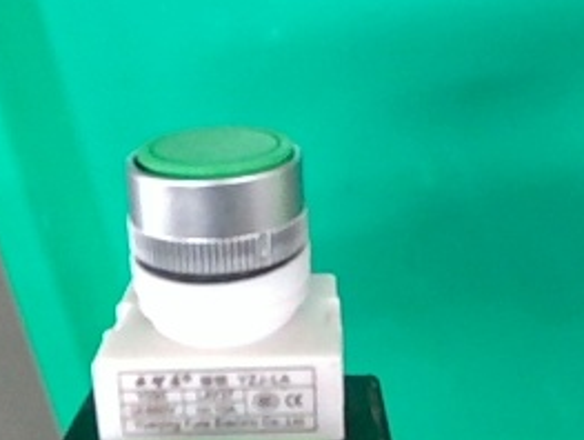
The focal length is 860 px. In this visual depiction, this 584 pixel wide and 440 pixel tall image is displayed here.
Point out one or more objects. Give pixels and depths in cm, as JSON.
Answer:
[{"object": "green-capped button", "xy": [216, 314], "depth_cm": 13.1}]

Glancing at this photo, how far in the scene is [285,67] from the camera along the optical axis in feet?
0.871

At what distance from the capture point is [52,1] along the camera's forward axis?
0.857ft

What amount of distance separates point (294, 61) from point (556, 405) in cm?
14.9

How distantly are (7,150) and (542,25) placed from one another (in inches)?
6.47

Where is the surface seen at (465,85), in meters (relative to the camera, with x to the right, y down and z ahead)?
(0.054, -0.042, 0.264)

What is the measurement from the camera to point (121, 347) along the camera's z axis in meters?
0.134

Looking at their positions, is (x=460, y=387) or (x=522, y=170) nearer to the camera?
(x=522, y=170)

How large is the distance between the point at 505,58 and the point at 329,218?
7.5 cm

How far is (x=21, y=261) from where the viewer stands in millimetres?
263

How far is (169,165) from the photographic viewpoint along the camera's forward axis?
132 millimetres

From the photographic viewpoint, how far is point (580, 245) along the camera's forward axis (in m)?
0.281

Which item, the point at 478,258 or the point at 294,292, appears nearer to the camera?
the point at 294,292

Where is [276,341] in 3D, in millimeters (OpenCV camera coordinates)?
(-2, 18, 134)

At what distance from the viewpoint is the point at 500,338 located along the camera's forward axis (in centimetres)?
29.5

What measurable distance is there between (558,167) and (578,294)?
0.045m

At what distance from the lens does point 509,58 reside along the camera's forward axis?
260mm

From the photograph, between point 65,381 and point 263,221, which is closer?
point 263,221
